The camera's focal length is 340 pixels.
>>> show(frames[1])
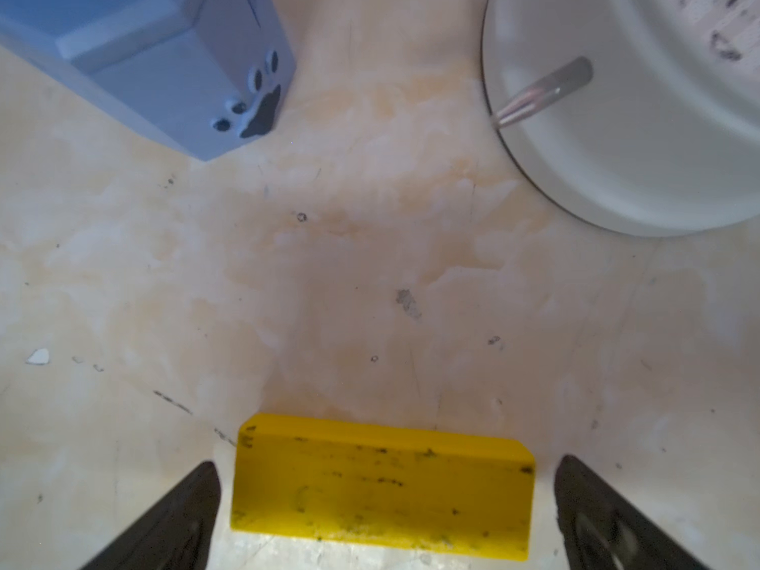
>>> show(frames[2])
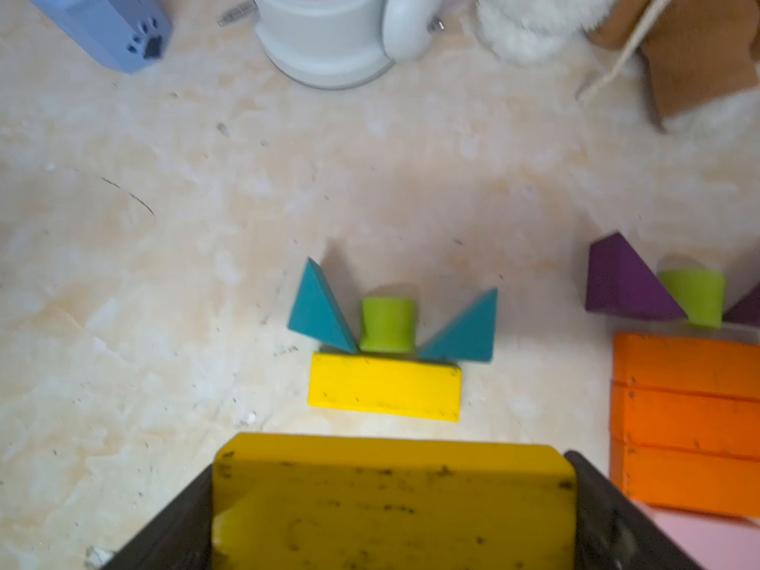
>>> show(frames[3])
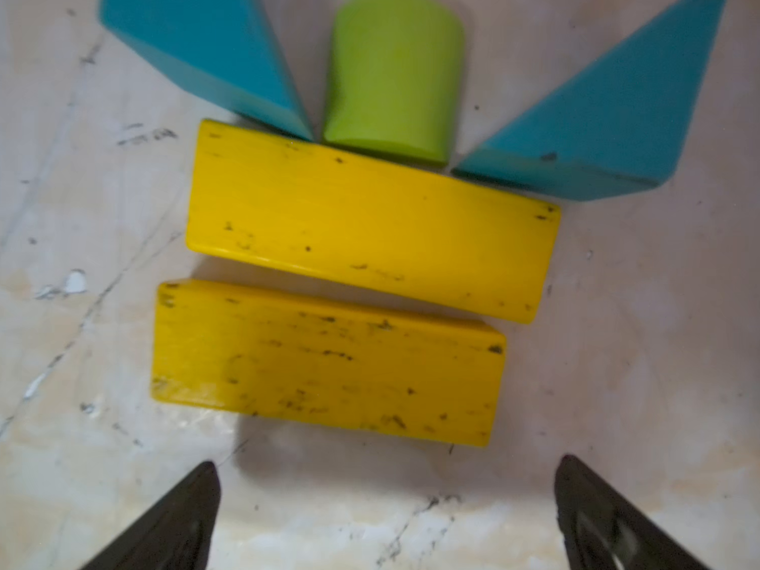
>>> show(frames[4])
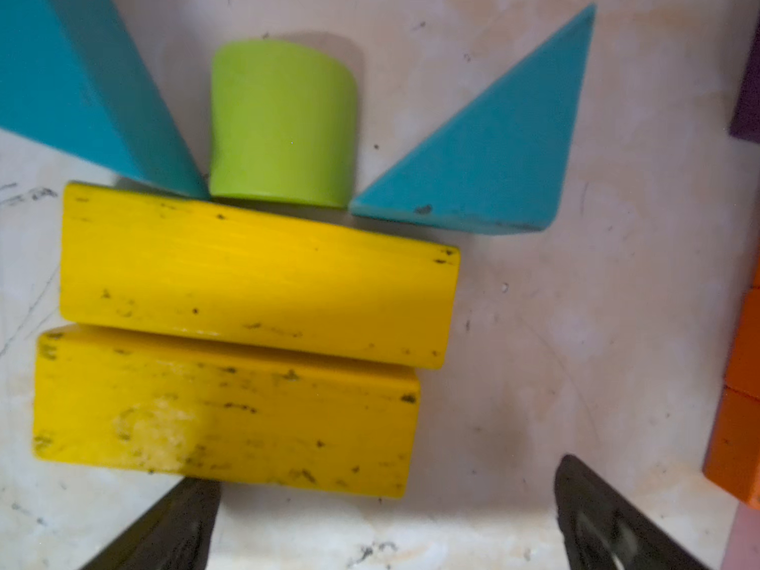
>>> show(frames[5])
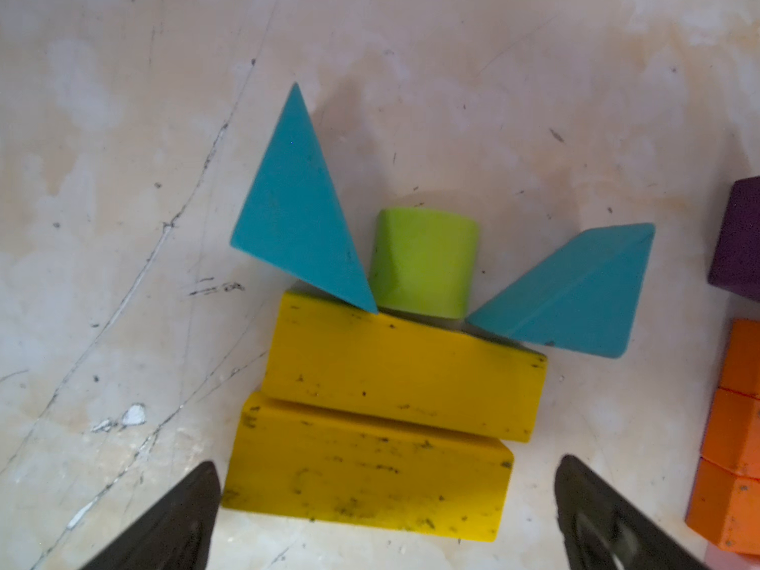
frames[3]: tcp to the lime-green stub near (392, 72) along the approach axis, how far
29 millimetres

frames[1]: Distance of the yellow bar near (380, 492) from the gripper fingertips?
9 millimetres

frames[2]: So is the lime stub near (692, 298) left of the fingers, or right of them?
right

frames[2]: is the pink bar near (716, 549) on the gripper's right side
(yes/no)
yes

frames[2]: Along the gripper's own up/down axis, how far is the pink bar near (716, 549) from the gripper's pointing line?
down 110 millimetres

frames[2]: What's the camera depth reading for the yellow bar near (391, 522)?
77 millimetres

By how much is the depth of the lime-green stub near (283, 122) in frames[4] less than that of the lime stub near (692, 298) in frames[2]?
125 millimetres

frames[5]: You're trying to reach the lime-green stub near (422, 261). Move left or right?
right

